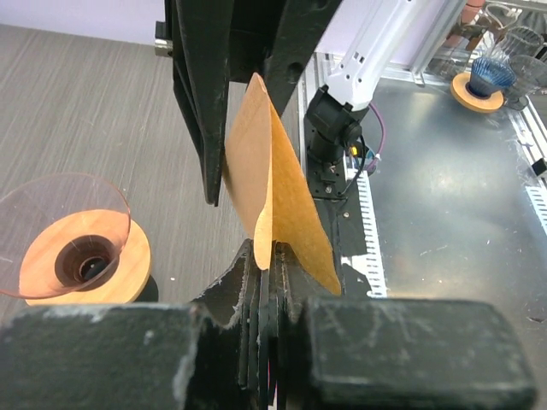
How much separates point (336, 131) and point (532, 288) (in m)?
0.423

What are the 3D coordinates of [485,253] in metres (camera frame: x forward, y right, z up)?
(0.578, 0.368, -0.081)

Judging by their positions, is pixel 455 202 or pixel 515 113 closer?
pixel 455 202

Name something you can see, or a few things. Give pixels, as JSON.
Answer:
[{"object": "filter", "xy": [277, 183]}]

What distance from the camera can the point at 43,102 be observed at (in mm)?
603

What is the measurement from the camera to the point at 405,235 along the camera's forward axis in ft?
1.877

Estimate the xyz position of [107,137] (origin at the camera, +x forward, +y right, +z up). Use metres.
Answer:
(0.584, -0.293, 0.121)

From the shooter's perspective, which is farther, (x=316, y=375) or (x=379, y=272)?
(x=379, y=272)

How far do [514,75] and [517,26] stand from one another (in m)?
0.140

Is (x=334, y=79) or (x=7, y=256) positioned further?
(x=334, y=79)

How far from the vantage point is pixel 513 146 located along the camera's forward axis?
732 millimetres

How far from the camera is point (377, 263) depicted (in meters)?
0.537

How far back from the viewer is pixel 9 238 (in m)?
0.296

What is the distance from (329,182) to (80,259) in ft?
1.312

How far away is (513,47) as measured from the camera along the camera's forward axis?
0.784 metres

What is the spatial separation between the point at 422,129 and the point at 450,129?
0.230 ft

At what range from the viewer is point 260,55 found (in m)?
0.157

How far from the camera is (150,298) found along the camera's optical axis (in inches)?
17.63
